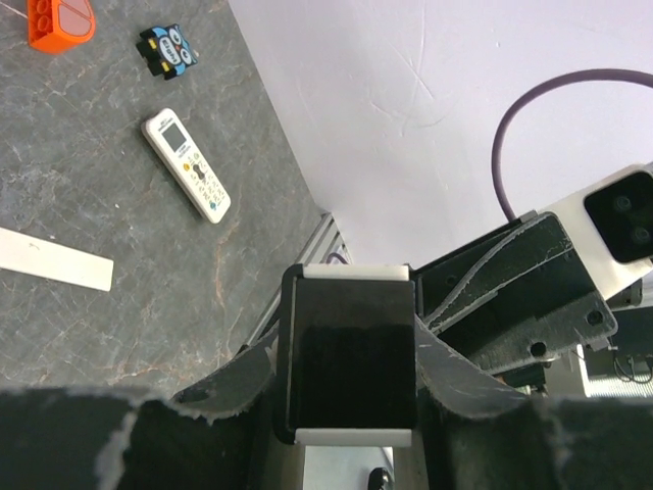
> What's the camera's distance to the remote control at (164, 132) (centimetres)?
I'd say 45.8 cm.
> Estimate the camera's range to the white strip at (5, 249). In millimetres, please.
About 315 mm from the camera.
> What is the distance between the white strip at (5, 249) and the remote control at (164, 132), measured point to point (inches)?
The distance is about 7.7 in.
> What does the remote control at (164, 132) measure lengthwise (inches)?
It measures roughly 5.0 in.
